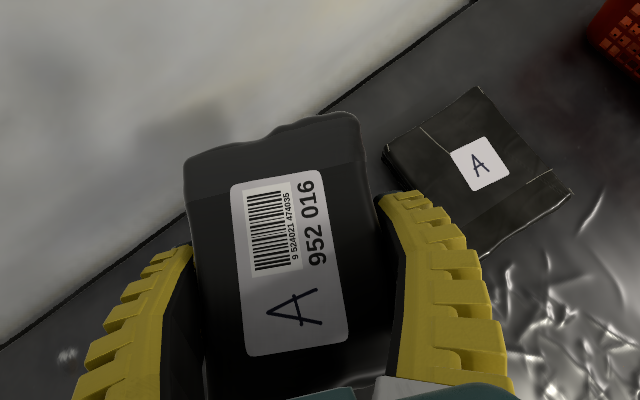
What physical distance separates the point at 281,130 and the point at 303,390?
0.308ft

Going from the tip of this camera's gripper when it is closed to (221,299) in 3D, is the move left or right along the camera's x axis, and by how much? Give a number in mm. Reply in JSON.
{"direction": "left", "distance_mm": 24}

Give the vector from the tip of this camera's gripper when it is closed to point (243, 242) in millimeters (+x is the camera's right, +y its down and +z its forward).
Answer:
(-17, -5, -23)

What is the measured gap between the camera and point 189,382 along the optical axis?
0.086 metres

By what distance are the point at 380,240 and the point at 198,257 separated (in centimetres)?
6.8

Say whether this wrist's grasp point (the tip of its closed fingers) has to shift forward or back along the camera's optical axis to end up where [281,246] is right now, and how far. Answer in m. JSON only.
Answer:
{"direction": "back", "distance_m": 0.025}

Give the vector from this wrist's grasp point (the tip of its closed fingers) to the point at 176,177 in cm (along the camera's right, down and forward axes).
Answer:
(-13.5, -4.4, 18.0)

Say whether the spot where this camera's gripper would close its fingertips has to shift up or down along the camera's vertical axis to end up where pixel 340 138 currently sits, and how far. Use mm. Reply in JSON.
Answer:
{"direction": "up", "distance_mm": 45}

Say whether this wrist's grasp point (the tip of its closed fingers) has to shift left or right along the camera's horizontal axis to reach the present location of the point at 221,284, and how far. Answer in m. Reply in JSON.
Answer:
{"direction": "left", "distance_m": 0.024}

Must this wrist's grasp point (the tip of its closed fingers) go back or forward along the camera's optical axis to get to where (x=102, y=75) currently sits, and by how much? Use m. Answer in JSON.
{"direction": "forward", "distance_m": 0.048}

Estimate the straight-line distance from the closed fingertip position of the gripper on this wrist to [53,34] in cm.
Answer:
16.0

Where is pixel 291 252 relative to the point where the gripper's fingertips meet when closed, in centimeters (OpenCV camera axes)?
(0.1, -0.2, -2.6)

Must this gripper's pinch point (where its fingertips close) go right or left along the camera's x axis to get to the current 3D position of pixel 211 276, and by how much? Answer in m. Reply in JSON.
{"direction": "left", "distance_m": 0.028}

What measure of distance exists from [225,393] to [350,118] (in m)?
0.109

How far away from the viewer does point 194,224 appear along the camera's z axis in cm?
11.9

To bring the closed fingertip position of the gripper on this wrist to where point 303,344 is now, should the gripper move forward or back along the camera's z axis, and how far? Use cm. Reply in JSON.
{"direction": "back", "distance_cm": 3.3}

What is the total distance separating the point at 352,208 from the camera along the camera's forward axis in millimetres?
115

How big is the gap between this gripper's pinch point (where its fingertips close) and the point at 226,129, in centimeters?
20.7

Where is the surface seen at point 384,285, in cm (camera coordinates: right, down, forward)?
(2.3, 3.0, 10.9)

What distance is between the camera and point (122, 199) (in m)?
0.292
